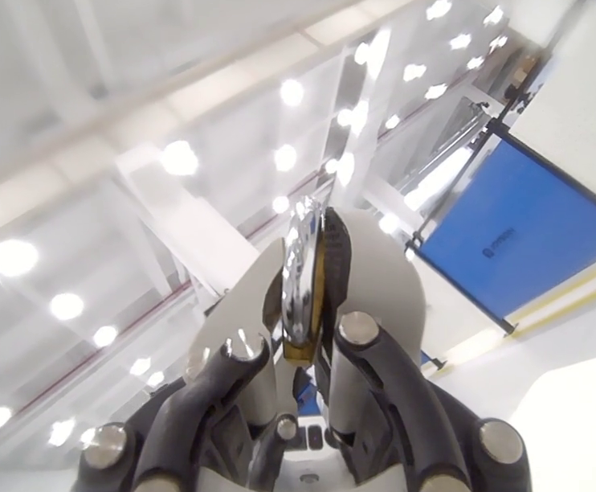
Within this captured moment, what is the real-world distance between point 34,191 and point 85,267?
147.7 centimetres

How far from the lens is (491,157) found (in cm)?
238.6

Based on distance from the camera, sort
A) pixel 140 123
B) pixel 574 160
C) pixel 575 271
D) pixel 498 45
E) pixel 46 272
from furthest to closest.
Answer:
pixel 498 45 → pixel 46 272 → pixel 140 123 → pixel 575 271 → pixel 574 160

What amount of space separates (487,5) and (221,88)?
4052 millimetres

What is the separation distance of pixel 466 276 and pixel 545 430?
9.494 feet

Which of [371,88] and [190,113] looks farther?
[371,88]

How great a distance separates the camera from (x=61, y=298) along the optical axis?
4.107m

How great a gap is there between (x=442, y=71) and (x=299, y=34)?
10.056 feet

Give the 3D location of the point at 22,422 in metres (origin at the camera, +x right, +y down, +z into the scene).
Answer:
(-3.426, 2.198, 4.790)

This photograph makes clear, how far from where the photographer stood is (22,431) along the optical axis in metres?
4.874

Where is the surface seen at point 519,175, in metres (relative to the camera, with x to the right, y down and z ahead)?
(1.377, -0.434, 2.322)

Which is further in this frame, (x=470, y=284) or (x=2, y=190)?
(x=470, y=284)

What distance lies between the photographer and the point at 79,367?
5074 mm

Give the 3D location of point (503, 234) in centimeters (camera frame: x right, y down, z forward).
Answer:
(146.8, -7.7, 268.3)

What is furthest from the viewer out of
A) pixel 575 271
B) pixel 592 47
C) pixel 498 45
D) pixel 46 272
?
pixel 498 45

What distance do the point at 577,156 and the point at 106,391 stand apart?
604.3 centimetres

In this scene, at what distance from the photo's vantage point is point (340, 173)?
18.265 feet

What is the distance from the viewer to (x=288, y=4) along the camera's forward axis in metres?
3.496

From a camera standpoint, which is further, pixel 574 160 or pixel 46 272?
pixel 46 272

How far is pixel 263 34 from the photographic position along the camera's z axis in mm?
3564

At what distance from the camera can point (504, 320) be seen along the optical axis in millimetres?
3122

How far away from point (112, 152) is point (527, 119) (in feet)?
9.273

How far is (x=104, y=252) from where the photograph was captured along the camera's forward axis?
160.78 inches
